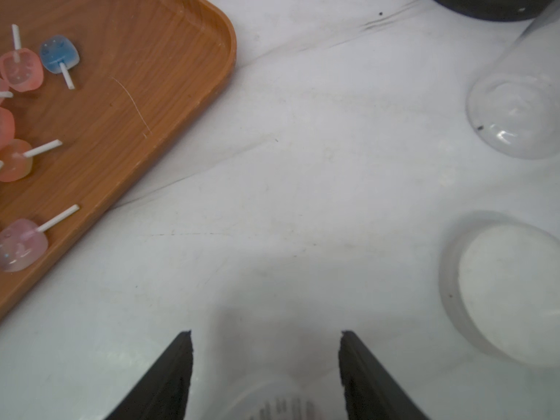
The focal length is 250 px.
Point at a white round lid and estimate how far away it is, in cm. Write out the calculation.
Location: (519, 293)
Edges: (499, 357), (541, 229)
Size in the image = √((541 − 499)² + (357 − 229)²) = 135 px
Actual size ≈ 5.7 cm
Distance from the camera = focal length × actual size / size in the image = 250 × 5.7 / 135 = 10.6 cm
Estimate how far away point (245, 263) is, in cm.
12.0
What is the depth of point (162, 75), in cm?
14.7
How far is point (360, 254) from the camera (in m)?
0.119
